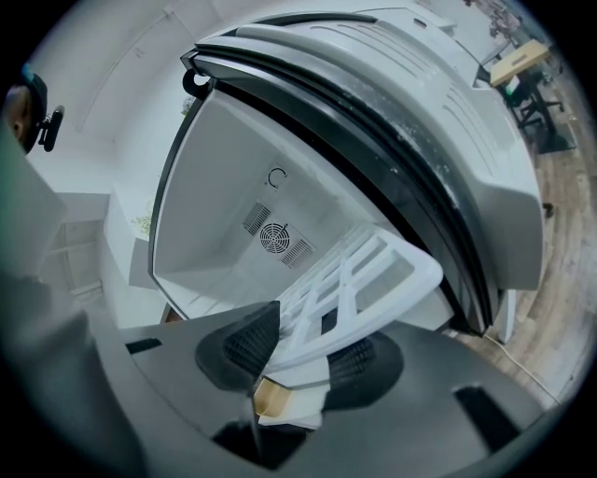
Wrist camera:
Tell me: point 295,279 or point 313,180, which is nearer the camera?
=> point 313,180
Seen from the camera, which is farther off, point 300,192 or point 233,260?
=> point 233,260
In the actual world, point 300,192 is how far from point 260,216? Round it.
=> around 0.11 m
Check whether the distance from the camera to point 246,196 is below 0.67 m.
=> yes
